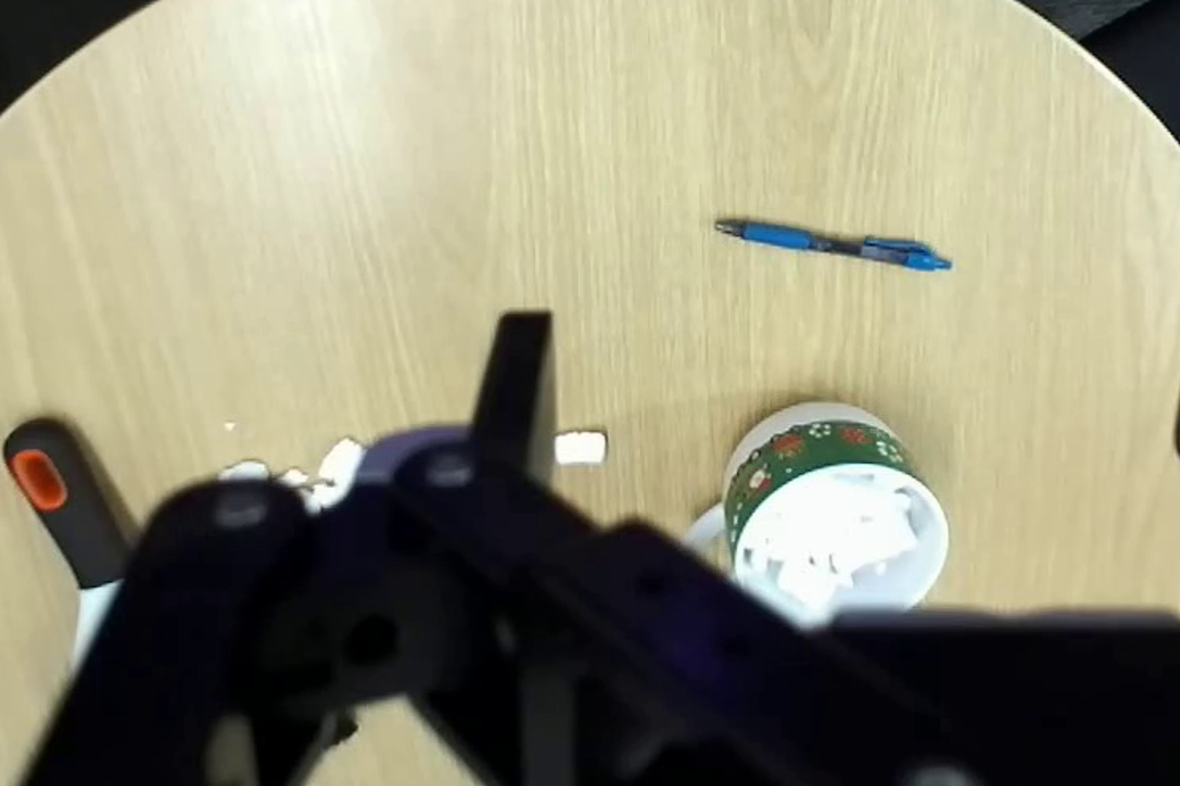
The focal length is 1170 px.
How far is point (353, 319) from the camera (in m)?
0.656
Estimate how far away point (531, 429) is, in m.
0.127
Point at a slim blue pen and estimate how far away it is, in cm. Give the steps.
Position in the image: (834, 248)
Opposite edges: (717, 223), (951, 261)
Size in the image = sqrt((951 - 717)**2 + (261 - 223)**2) = 237 px
Actual size ~ 14.0 cm
Distance = focal length * actual size / size in the image = 1170 * 14.0 / 237 = 69.1 cm
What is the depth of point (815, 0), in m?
0.608
